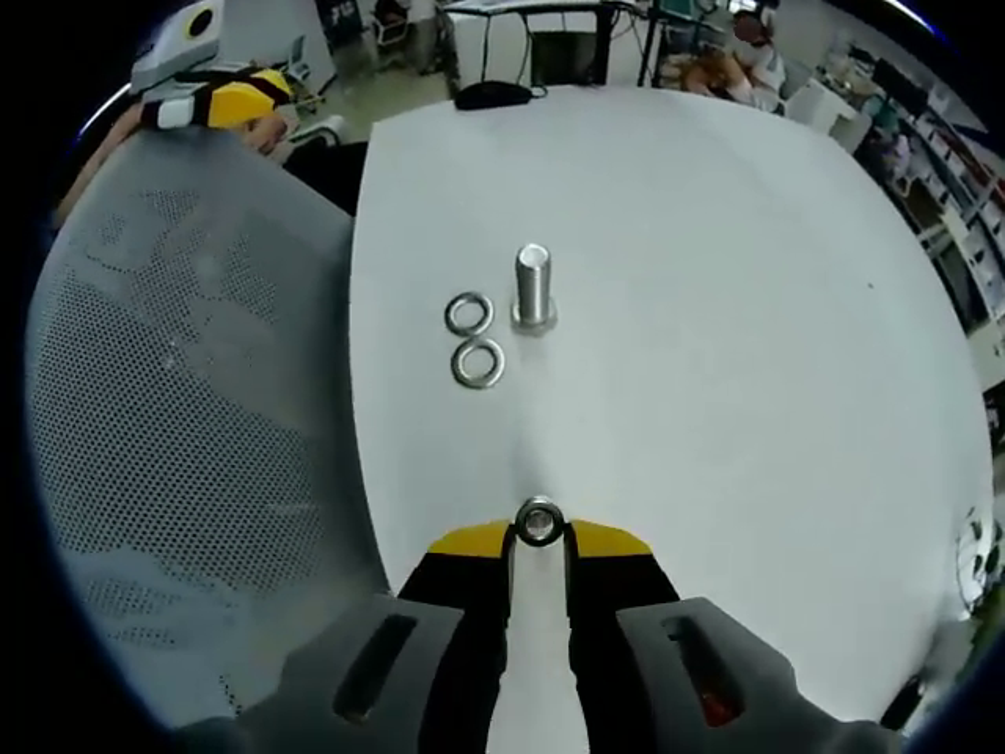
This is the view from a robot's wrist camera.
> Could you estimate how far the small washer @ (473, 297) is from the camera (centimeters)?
The small washer @ (473, 297) sits about 23.8 centimeters away.
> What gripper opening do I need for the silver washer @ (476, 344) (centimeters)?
That'd be about 3.6 centimeters.
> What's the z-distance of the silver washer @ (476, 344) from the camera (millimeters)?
Maybe 225 millimeters.
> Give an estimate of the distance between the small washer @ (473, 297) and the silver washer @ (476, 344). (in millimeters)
I'd say 39 millimeters.
